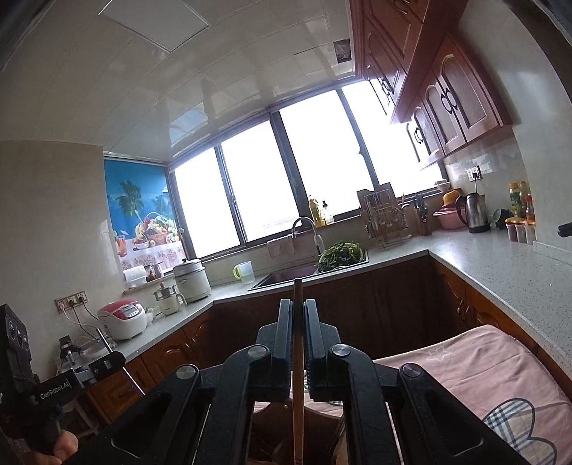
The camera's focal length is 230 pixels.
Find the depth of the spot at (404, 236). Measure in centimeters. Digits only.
145.9
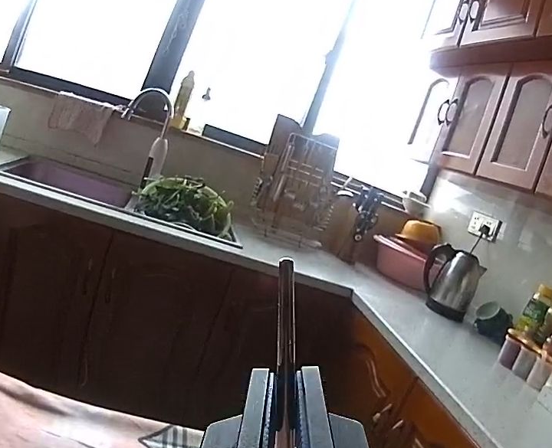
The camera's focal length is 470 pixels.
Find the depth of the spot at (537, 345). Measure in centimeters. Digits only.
112.5
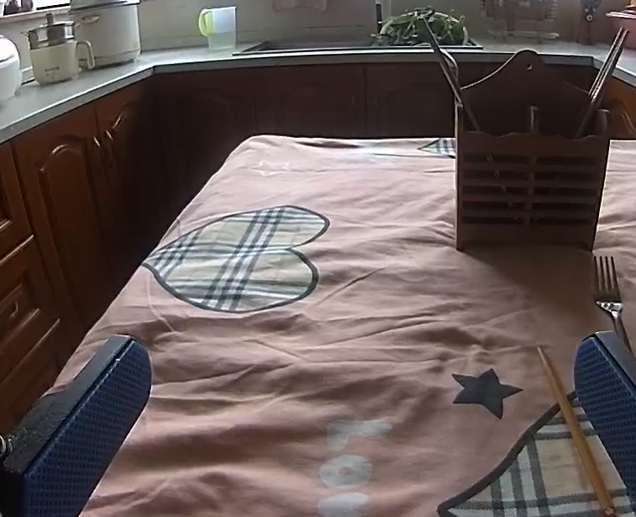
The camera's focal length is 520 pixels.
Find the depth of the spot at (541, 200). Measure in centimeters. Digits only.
44.9
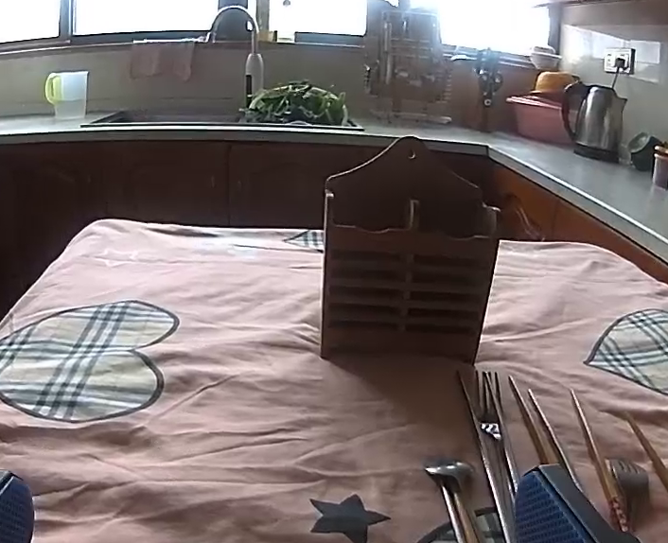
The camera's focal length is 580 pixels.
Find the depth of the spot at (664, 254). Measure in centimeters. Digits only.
78.3
